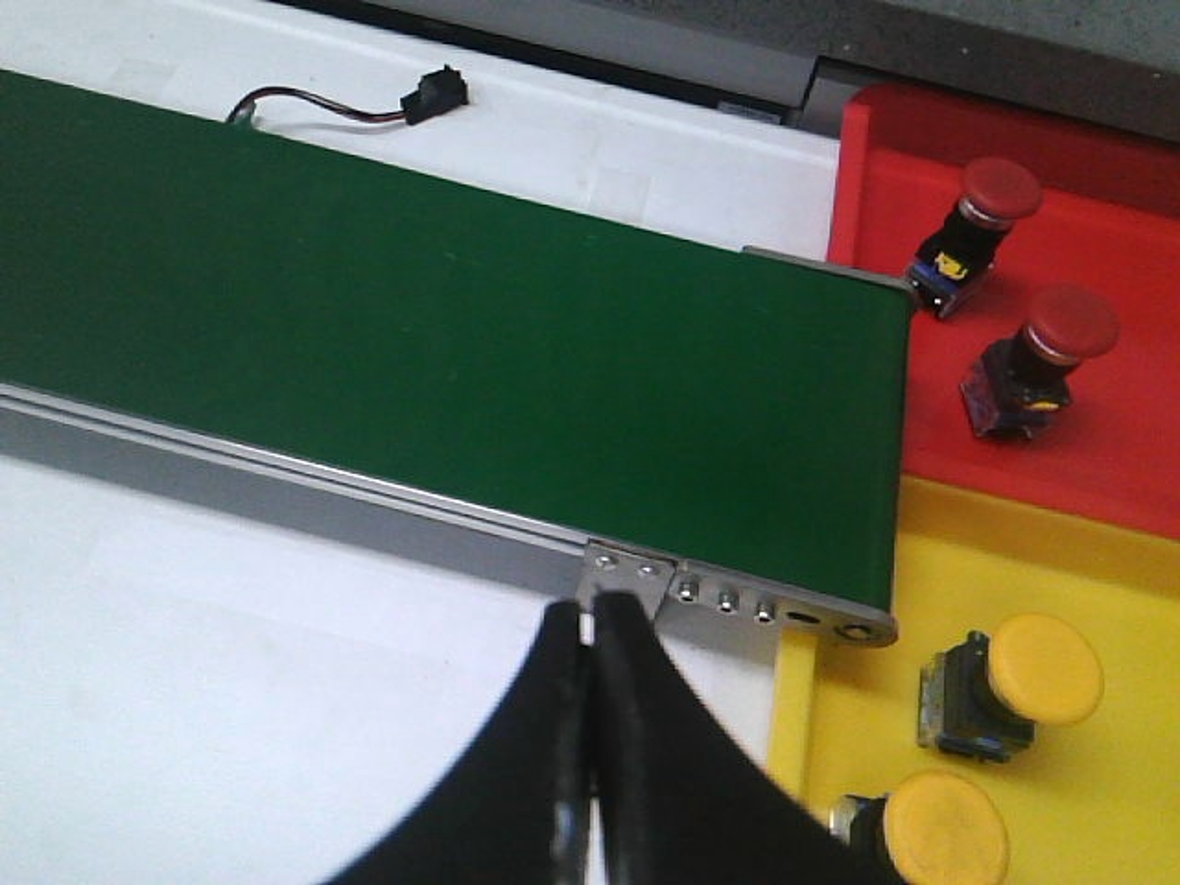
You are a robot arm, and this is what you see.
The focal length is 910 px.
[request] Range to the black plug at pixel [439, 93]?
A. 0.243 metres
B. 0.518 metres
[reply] B.
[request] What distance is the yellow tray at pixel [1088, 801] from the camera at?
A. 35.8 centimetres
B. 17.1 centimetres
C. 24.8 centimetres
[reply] A.
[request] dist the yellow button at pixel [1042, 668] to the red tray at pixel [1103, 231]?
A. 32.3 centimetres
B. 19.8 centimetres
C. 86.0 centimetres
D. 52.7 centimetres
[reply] A.
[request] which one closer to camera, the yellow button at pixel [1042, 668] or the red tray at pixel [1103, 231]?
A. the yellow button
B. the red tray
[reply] A.
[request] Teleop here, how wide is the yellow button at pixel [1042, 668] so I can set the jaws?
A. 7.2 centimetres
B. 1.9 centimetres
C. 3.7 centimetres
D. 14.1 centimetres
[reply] C.
